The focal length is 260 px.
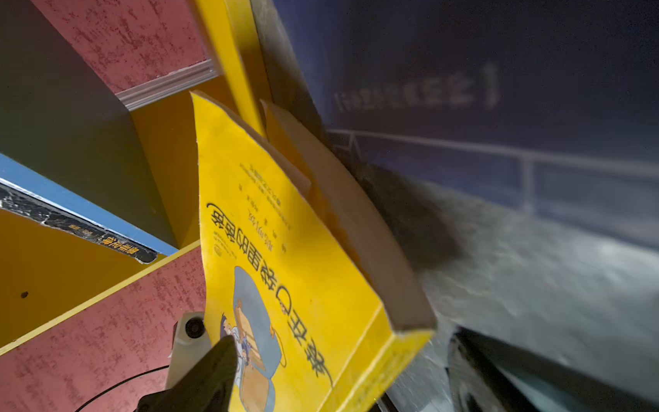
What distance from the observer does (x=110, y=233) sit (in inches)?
8.33

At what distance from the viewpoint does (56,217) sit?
177 mm

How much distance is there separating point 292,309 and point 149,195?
0.235 meters

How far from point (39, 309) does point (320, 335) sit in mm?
321

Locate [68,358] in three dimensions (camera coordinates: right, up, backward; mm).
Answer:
(-586, -321, -612)

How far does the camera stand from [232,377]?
91 millimetres

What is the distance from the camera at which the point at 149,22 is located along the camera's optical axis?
0.507 m

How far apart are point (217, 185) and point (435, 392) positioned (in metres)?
0.172

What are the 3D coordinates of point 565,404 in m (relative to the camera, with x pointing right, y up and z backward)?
(0.055, -0.043, -0.059)

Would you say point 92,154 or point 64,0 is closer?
point 92,154

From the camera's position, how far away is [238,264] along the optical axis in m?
0.146

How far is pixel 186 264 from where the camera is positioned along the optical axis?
673mm

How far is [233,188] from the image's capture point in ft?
0.416

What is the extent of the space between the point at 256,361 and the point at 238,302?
33 mm

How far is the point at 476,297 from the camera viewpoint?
0.237ft

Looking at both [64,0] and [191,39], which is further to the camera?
[191,39]

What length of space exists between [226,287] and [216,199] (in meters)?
0.059

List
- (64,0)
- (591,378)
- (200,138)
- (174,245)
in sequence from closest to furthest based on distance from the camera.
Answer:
(591,378)
(200,138)
(174,245)
(64,0)

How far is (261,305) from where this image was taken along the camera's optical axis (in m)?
0.130

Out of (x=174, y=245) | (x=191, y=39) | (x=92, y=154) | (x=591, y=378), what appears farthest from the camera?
(x=191, y=39)

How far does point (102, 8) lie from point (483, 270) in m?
0.645

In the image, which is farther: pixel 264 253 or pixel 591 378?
pixel 264 253

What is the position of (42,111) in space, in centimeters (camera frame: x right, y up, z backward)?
(-18.3, 5.7, -17.2)
